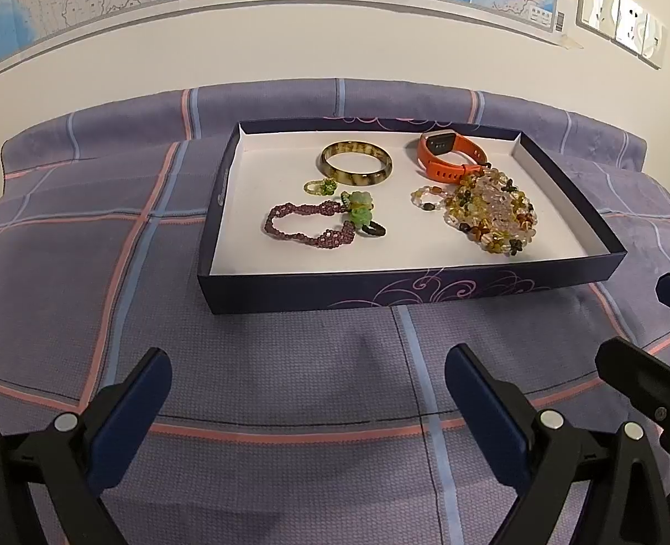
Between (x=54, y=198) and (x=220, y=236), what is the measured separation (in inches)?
7.63

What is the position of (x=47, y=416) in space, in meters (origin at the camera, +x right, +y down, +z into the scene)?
(-0.149, 0.080, 0.119)

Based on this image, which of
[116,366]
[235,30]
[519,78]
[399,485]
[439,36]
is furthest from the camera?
[519,78]

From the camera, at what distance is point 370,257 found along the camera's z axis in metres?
0.213

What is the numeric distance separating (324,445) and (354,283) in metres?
0.079

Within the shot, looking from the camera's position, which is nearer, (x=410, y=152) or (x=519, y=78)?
(x=410, y=152)

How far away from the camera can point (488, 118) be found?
14.27 inches

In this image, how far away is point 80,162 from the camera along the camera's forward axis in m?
0.279

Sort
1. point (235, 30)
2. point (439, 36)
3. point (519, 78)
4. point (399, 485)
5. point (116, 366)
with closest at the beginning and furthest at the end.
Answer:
1. point (399, 485)
2. point (116, 366)
3. point (235, 30)
4. point (439, 36)
5. point (519, 78)

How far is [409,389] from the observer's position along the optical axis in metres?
0.157

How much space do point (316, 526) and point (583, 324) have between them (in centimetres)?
20.1

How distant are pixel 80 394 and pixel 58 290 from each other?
8.4 centimetres

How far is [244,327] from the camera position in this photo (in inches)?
6.90

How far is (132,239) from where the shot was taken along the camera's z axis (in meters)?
0.208

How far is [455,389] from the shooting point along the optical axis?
10.6 centimetres

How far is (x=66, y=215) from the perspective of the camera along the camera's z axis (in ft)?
0.719

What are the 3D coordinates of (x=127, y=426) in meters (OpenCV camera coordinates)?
(-0.054, 0.042, 0.071)

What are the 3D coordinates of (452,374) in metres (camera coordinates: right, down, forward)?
(0.041, 0.035, 0.109)

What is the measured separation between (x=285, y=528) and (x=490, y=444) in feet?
0.293

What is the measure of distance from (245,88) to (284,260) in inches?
9.21

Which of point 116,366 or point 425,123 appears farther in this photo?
point 425,123

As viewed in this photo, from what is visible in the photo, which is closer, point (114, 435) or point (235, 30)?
point (114, 435)

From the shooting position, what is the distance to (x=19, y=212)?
0.715 ft
